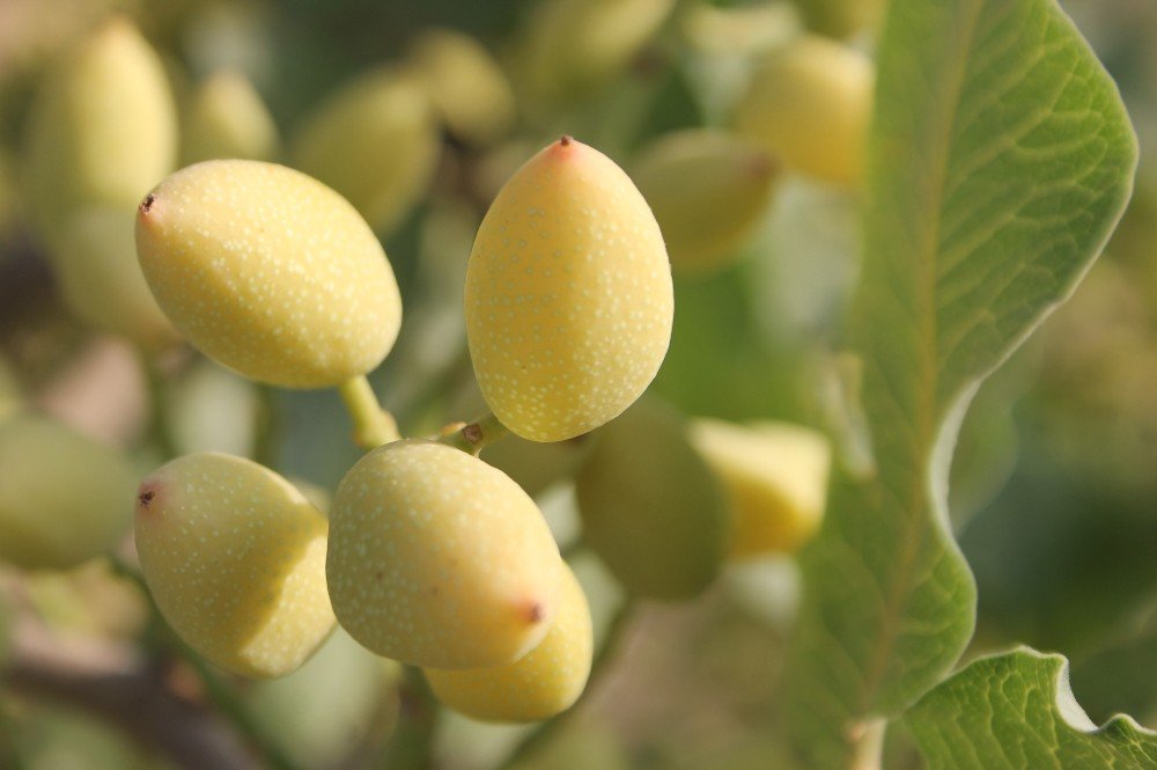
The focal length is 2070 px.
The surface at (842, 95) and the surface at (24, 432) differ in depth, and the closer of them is the surface at (24, 432).
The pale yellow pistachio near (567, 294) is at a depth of 5 inches.
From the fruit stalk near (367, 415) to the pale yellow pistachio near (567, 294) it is 1 inch.
